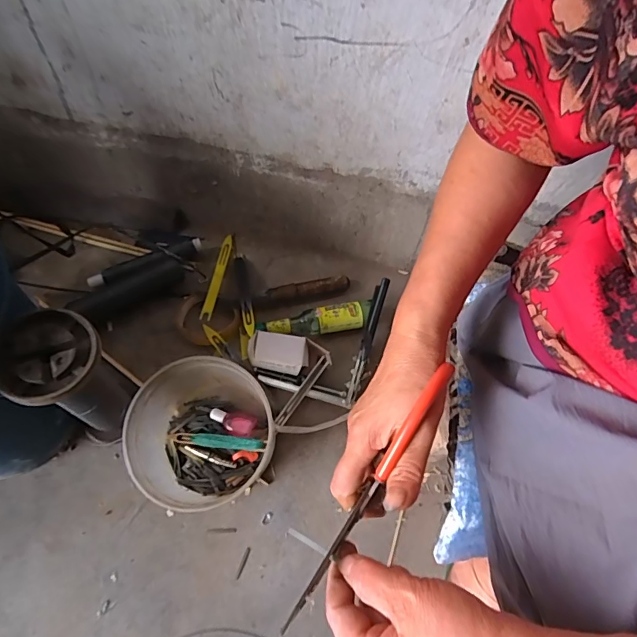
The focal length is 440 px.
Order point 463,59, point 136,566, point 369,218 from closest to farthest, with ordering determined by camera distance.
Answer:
point 463,59, point 136,566, point 369,218

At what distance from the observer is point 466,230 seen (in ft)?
1.075

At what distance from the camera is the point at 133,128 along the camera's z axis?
0.633 meters

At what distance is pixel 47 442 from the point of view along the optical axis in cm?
54.3

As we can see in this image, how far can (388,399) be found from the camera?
11.97 inches

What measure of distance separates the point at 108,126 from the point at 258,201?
23.5 centimetres

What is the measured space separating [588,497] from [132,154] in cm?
68.3

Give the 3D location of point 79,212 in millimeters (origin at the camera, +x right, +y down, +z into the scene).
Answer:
(-395, -175, 730)

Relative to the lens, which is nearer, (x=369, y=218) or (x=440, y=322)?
(x=440, y=322)

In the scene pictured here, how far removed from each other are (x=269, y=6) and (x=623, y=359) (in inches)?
18.09

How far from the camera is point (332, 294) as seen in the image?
687 millimetres

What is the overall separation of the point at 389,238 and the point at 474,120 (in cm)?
37.9

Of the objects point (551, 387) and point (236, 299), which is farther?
point (236, 299)

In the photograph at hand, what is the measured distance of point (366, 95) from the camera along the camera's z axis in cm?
51.7

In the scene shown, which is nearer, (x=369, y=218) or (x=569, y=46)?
(x=569, y=46)

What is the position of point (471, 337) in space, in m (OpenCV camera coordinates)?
(0.145, 0.018, 0.416)

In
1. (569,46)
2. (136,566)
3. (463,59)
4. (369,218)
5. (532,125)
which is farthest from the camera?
(369,218)

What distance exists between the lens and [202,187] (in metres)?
0.677

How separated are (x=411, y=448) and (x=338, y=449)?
326 mm

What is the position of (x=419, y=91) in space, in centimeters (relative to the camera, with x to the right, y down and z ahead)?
(11.5, -25.9, 50.2)

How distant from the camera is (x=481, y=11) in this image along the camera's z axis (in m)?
0.420

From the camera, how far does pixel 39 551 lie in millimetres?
525

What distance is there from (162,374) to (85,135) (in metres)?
0.395
